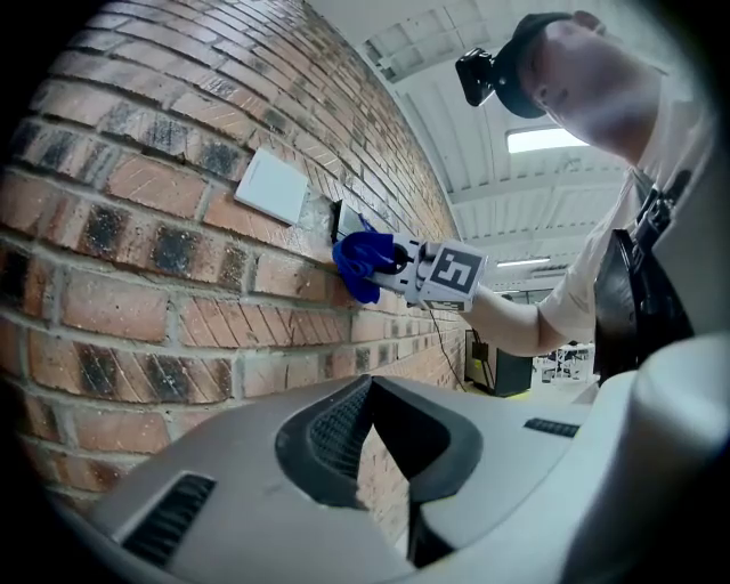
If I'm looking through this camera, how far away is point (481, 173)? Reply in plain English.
The scene depth at point (481, 173) is 1567 mm.
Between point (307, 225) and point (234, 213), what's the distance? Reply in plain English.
The real-world distance between point (307, 225) and point (234, 213) is approximately 105 mm.
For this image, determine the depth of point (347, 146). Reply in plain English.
The camera sees point (347, 146) at a depth of 329 mm.
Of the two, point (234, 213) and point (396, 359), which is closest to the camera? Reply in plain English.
Between point (396, 359) and point (234, 213), the nearer to the camera turns out to be point (234, 213).
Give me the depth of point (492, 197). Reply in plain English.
The z-distance from the camera to point (492, 197) is 1696 mm.
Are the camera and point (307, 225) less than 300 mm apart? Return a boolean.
true
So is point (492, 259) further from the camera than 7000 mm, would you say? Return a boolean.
false
